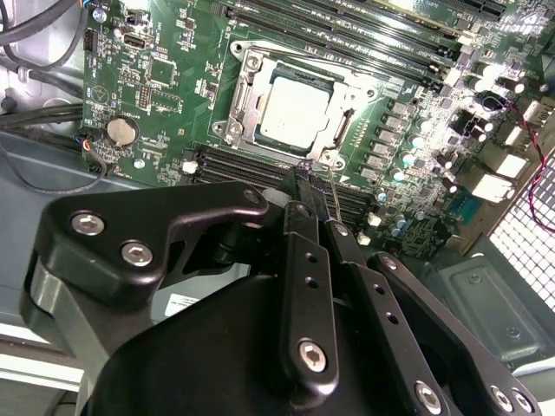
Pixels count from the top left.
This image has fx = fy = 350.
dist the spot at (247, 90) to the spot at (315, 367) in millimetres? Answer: About 200 millimetres apart.
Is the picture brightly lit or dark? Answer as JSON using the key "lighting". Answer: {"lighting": "bright"}
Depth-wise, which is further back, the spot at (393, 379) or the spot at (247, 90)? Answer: It would be the spot at (247, 90).
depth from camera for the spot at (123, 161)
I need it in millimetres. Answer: Roughly 264 millimetres.
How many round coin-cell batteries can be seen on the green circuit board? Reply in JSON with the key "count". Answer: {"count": 1}
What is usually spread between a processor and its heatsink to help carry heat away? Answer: Thermal paste
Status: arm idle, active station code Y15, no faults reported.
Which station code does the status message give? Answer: The active station code is Y15.
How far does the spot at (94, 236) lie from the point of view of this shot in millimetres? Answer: Looks like 70 millimetres.
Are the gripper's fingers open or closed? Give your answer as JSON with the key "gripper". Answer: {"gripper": "closed"}
